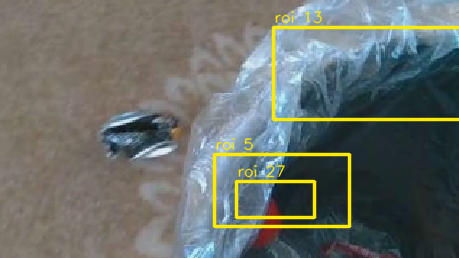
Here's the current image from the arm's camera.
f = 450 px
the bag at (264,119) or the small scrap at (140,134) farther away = small scrap
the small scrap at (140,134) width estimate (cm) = 4.7
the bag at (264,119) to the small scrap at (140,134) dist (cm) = 27.7
